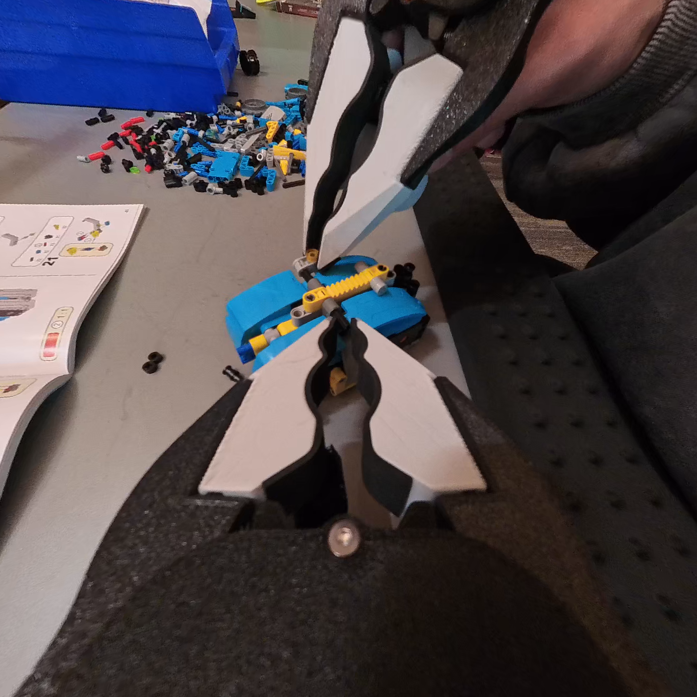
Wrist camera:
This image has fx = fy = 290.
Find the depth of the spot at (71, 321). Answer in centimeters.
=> Around 19.1 centimeters.
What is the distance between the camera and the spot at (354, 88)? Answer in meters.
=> The depth is 0.128 meters.
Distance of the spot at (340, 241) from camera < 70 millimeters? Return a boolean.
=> false
